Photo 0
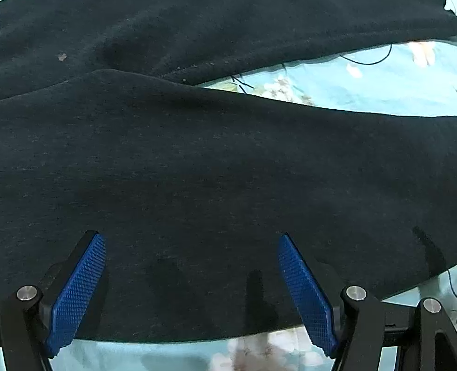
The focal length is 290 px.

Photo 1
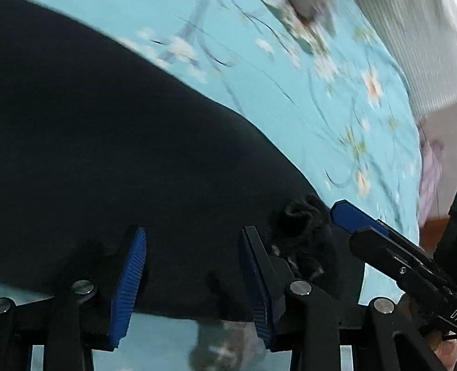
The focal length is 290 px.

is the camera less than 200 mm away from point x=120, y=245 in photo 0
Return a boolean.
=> true
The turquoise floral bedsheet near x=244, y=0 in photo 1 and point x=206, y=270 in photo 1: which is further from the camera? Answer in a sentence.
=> My answer is the turquoise floral bedsheet near x=244, y=0 in photo 1.
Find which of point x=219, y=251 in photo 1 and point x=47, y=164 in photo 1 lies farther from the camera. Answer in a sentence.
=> I think point x=219, y=251 in photo 1.
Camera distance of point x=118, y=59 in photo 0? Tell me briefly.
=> Somewhere near 167 mm.
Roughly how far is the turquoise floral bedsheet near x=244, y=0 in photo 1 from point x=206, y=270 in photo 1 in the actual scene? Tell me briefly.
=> Best guess: 290 mm.
